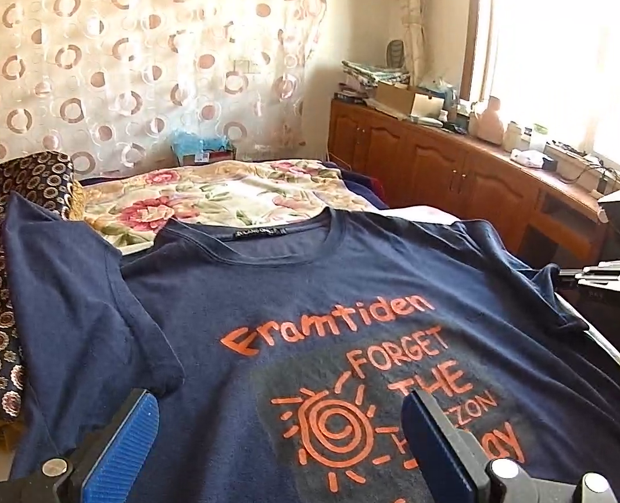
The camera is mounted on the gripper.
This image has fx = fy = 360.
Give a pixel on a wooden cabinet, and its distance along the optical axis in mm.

(455, 165), 1435 mm

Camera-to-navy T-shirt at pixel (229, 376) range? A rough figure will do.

224 mm.

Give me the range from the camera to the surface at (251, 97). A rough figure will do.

1908 mm.

